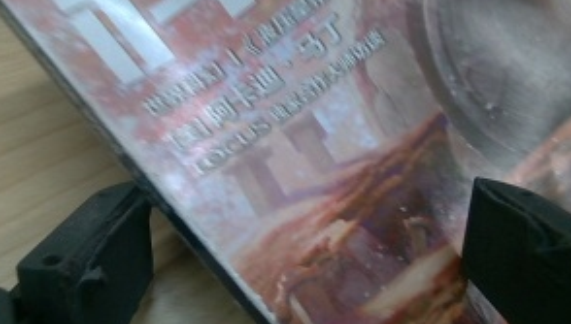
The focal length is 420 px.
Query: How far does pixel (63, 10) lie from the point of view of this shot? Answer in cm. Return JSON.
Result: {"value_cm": 9.8}
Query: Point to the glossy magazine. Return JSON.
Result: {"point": [356, 142]}
